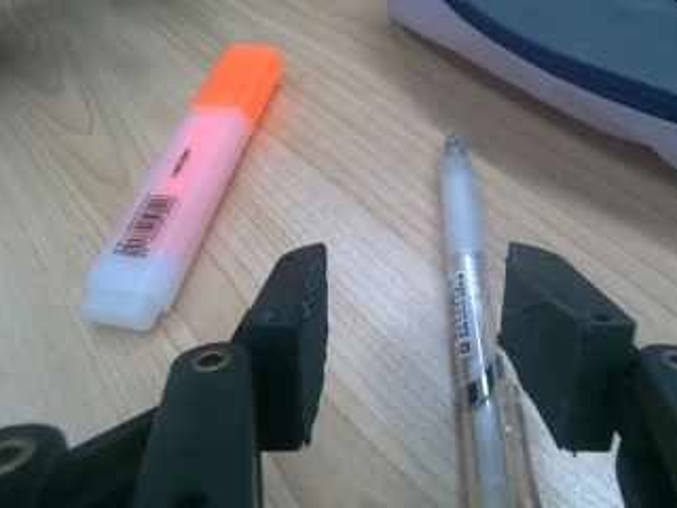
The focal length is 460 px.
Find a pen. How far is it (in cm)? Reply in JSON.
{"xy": [496, 449], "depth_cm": 10.6}
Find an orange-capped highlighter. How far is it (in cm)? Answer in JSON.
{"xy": [136, 274], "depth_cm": 12.8}
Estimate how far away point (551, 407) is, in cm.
7.7
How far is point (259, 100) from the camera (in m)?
0.175
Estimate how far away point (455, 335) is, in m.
0.121
